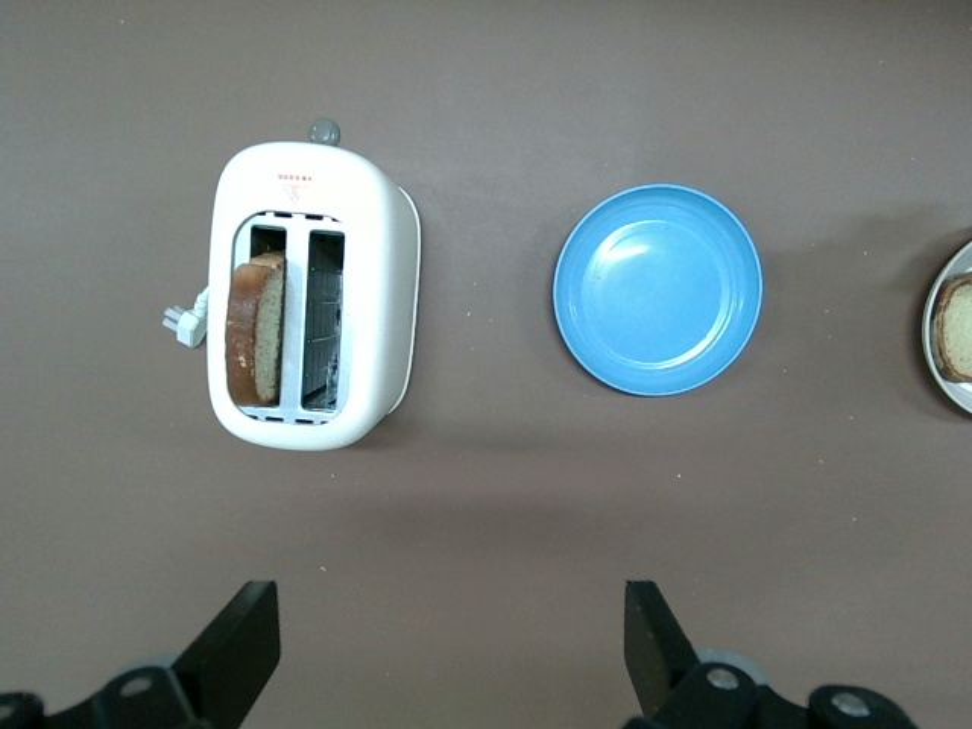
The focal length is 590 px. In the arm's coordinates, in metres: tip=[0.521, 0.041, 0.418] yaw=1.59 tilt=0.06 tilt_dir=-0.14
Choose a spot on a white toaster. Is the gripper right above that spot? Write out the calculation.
White toaster: at (309, 201)
Where the gripper would land: (485, 369)
Error right in the picture ≈ -0.114 m
Error up in the picture ≈ 0.143 m
Picture right, in the arm's axes = (cos(yaw), sin(yaw)) = (cos(1.59), sin(1.59)) = (-0.019, 1.000)
Picture up, in the arm's axes = (-sin(yaw), cos(yaw)) = (-1.000, -0.019)
Move = error right × picture right + error up × picture up = -0.114 × (-0.019, 1.000) + 0.143 × (-1.000, -0.019) = (-0.141, -0.117) m
New position = tip + move = (0.521, 0.041) + (-0.141, -0.117) = (0.380, -0.076) m
Distance to move = √((-0.141)² + (-0.117)²) = 0.183 m
Lined up (within 0.02 m)? 0.183 ≥ 0.02, so no
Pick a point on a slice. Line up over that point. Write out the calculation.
Slice: at (254, 312)
Where the gripper would land: (485, 369)
Error right in the picture ≈ -0.141 m
Error up in the picture ≈ 0.070 m
Picture right, in the arm's axes = (cos(yaw), sin(yaw)) = (cos(1.59), sin(1.59)) = (-0.019, 1.000)
Picture up, in the arm's axes = (-sin(yaw), cos(yaw)) = (-1.000, -0.019)
Move = error right × picture right + error up × picture up = -0.141 × (-0.019, 1.000) + 0.070 × (-1.000, -0.019) = (-0.067, -0.142) m
New position = tip + move = (0.521, 0.041) + (-0.067, -0.142) = (0.454, -0.101) m
Distance to move = √((-0.067)² + (-0.142)²) = 0.157 m
Lined up before the move (within 0.02 m)? 0.157 ≥ 0.02, so no
